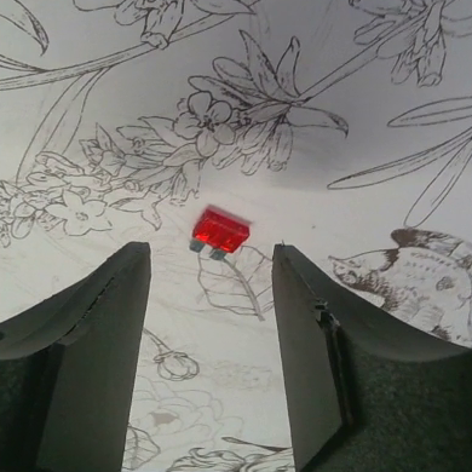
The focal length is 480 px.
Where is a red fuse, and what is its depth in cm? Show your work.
Position in the image: (220, 231)
Edge pixels: (194, 226), (239, 245)
Span in pixels = √((239 - 194)² + (245 - 226)²) = 49 px
Actual span ≈ 1.9 cm
Depth = focal length × actual span / span in pixels = 480 × 1.9 / 49 = 18.6 cm
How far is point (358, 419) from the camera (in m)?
0.070
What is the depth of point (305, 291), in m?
0.104
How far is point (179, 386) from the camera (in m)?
0.228
